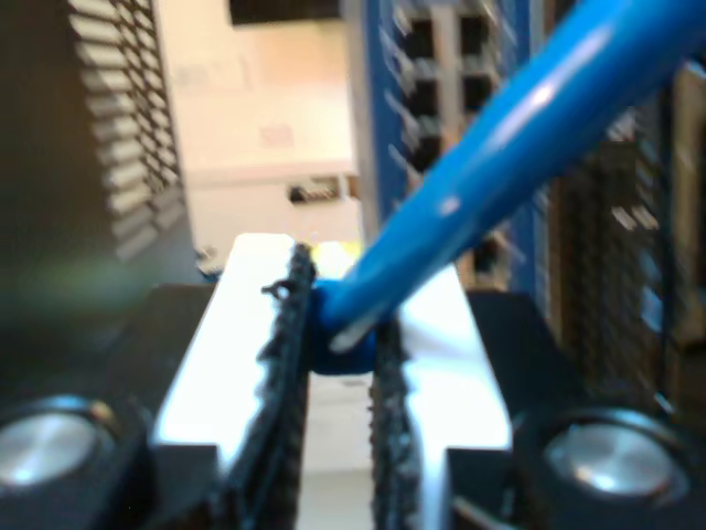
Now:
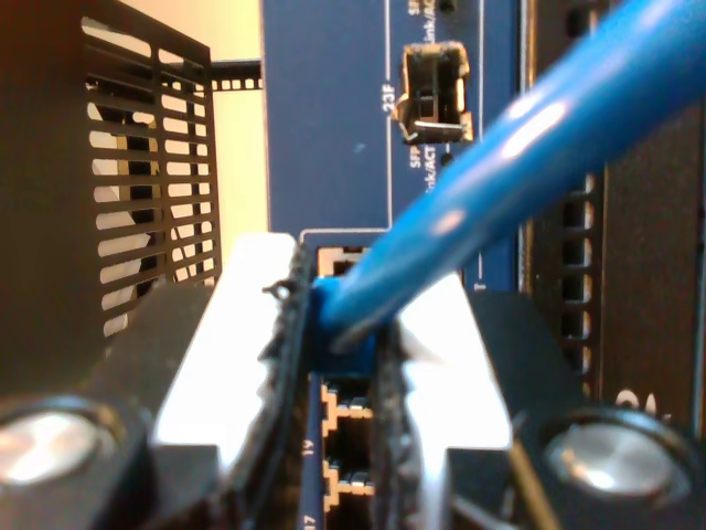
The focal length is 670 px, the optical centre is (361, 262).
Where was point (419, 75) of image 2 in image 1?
out of view
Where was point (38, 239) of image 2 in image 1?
[54, 121]
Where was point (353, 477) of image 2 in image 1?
hidden
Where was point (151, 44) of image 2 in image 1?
out of view
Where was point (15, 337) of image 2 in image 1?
[51, 210]
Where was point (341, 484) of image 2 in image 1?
hidden
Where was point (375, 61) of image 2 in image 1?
out of view
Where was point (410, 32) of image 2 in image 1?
out of view
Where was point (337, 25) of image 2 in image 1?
out of view
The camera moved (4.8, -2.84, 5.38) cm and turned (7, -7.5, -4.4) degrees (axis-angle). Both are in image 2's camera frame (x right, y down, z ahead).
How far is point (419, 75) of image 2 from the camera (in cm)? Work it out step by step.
In image 1: out of view, so can't triangulate
Depth by eye ≈ 12.4 cm
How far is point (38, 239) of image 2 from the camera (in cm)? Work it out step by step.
In image 1: (54, 121)
Lens distortion: small
With the camera's turn undone = (54, 121) rotated by (-7, 7.5, 4.4) degrees = (167, 191)
Parallax in x = 167 - 38 = 129 px
Pixels from centre = 167 - 361 = -194 px
Depth = (focal length × move right - pixels from centre × move ahead) / parallax = (670 × 4.8 - (-194) × 5.38) / 129 = (3216 - (-1043.72)) / 129 = 4259.72 / 129 = 33.0 cm
